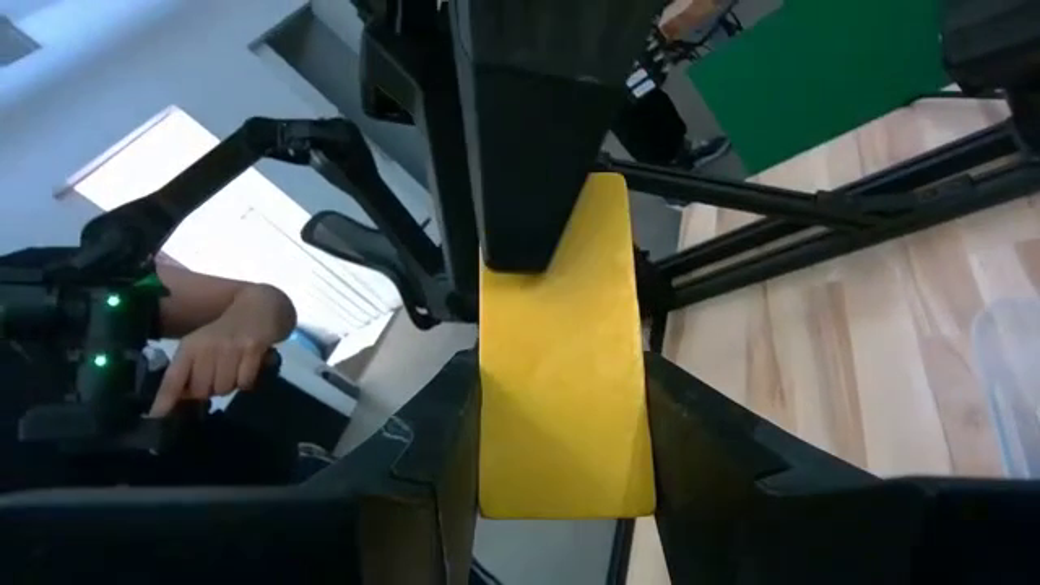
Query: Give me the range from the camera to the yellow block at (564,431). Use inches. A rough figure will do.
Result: Estimated at 3 in.
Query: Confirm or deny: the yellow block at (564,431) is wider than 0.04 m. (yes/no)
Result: No
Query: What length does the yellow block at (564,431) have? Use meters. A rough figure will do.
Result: close to 0.05 m
